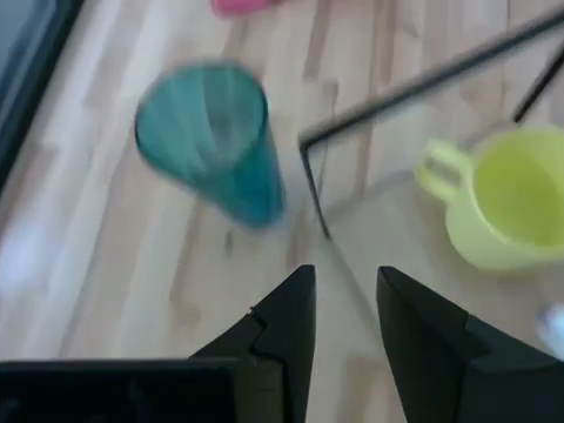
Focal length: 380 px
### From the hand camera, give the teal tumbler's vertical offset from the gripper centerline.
20 millimeters up.

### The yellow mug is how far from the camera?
297 millimeters.

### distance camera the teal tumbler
302 millimeters.

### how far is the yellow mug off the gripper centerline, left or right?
162 millimeters right.

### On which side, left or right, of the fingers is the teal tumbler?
Left.

